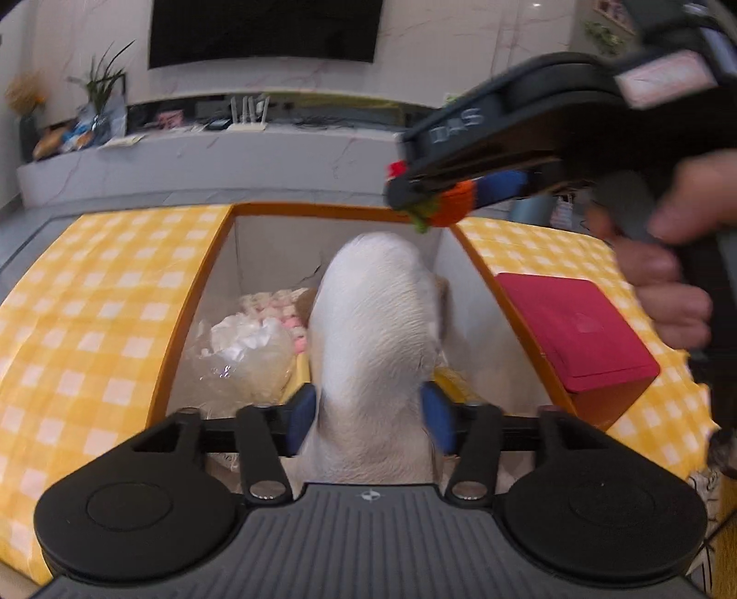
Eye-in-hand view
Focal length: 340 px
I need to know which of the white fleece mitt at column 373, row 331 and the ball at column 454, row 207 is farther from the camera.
The ball lies farther out.

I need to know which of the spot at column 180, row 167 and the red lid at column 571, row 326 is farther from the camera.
The spot at column 180, row 167 lies farther out.

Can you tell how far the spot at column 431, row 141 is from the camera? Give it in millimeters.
The depth is 123 millimeters.

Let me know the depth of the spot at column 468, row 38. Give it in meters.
Estimated at 1.425 meters.

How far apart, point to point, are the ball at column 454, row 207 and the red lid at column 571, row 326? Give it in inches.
About 4.6 inches apart.

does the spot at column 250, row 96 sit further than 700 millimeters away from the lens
yes

